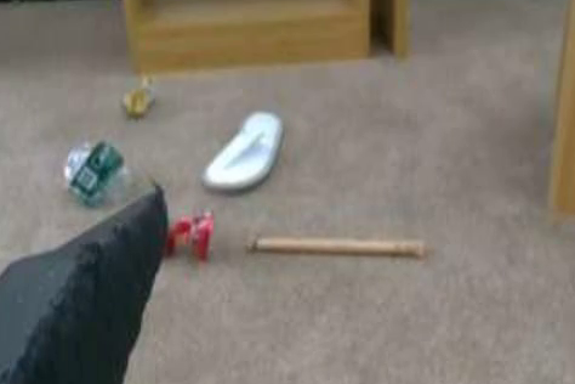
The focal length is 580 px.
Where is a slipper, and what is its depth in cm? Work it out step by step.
Position in the image: (248, 158)
Edge pixels: (230, 142), (269, 174)
Span in the image = √((269 - 230)² + (174 - 142)²) = 50 px
True span ≈ 9.2 cm
Depth = focal length × true span / span in the image = 580 × 9.2 / 50 = 106.7 cm
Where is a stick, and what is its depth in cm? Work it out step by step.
Position in the image: (268, 243)
Edge pixels: (250, 243), (425, 249)
Span in the image = √((425 - 250)² + (249 - 243)²) = 175 px
True span ≈ 26.1 cm
Depth = focal length × true span / span in the image = 580 × 26.1 / 175 = 86.5 cm
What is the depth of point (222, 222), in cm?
93.3
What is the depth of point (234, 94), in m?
1.321
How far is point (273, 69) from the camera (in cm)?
142.1
